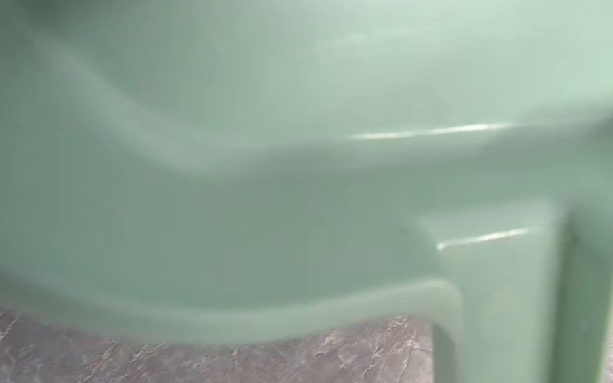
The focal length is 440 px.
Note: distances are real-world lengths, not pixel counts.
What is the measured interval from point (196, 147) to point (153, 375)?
34.5 cm

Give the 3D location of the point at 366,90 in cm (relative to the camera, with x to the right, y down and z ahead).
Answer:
(0.9, -1.3, 6.5)

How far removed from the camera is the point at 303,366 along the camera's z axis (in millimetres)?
339

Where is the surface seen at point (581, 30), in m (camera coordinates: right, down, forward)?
(0.040, -0.022, 0.059)

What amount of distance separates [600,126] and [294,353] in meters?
0.311

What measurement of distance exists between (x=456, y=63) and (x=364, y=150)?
0.058ft

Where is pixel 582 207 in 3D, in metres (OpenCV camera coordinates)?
(0.037, 0.002, 0.053)

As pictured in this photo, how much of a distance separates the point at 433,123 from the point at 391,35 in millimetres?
13

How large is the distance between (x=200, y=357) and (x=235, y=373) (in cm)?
2.8

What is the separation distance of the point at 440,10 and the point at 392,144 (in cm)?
1.8

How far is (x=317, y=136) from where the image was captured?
0.067m

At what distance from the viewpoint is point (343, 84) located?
0.065 meters

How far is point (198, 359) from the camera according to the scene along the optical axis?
361 millimetres

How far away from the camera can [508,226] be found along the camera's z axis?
0.054 m

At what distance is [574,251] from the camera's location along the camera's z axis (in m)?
0.054

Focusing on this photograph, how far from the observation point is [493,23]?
0.196 feet

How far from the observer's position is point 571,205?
54 mm

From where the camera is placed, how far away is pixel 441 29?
0.061m
